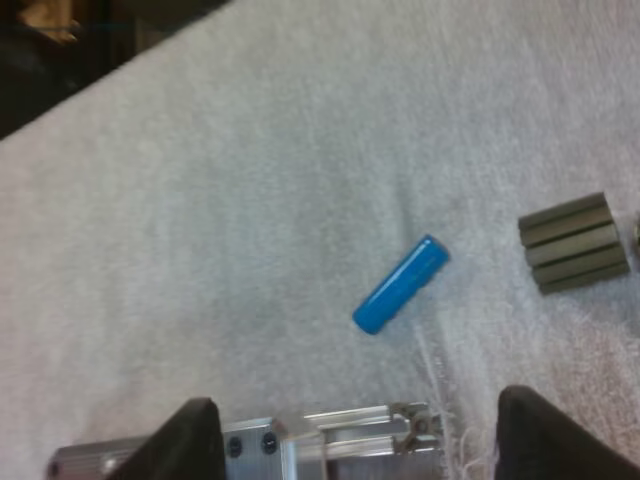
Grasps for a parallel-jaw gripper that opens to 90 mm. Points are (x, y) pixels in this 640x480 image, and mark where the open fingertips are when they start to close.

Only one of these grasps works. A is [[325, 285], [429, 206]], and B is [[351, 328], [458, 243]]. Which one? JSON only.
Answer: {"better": "B", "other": "misses"}

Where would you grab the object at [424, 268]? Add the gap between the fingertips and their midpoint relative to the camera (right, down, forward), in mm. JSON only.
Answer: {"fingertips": [[384, 265], [426, 312]], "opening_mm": 40, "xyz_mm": [41, 22, 347]}

